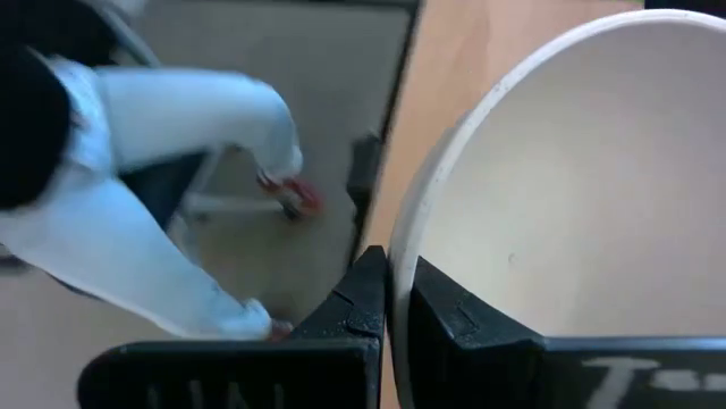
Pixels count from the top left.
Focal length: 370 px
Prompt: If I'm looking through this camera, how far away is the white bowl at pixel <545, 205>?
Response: 14.1 centimeters

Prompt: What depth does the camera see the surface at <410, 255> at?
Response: 8.1 centimeters

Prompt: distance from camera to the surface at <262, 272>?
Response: 112.2 centimeters

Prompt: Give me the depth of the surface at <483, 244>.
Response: 13.4 centimeters

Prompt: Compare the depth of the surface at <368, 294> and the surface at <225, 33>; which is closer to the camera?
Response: The surface at <368, 294>

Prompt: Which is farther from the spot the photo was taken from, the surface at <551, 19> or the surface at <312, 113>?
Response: The surface at <312, 113>

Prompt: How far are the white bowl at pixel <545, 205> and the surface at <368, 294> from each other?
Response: 9.7 centimeters

